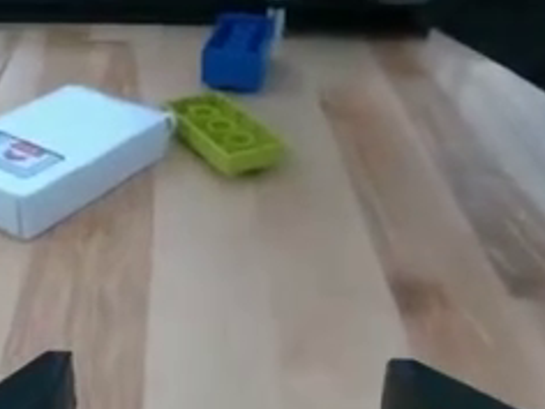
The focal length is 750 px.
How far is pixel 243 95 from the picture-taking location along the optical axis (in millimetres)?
422

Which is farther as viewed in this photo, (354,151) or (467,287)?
(354,151)

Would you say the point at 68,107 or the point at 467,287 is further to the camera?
the point at 68,107

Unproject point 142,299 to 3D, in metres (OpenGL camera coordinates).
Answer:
(-0.047, -0.034, -0.263)

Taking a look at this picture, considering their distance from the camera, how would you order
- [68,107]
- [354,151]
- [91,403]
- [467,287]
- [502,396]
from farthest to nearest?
1. [354,151]
2. [68,107]
3. [467,287]
4. [502,396]
5. [91,403]

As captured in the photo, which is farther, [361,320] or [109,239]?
[109,239]

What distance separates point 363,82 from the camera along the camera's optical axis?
0.45 m

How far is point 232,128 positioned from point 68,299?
13.2 cm

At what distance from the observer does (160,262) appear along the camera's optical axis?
0.928ft

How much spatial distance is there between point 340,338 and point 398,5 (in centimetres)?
31.6

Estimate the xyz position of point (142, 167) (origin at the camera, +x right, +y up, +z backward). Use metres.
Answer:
(-0.060, 0.017, -0.338)

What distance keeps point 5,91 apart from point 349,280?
23.0 cm

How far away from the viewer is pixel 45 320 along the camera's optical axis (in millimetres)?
247

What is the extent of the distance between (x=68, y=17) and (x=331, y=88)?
0.19 metres

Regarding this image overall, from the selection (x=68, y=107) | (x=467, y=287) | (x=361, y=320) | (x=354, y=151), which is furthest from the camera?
(x=354, y=151)

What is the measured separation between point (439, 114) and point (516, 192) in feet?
0.27

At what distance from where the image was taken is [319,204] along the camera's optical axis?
330 millimetres

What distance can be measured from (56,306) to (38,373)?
167mm

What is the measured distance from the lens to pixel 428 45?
51.4 cm

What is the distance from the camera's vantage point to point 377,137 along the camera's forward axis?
0.39 meters

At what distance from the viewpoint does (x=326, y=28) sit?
52.5 centimetres

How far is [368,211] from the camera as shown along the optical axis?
32.9cm

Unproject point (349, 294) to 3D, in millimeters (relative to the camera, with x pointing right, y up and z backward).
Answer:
(27, -33, -278)
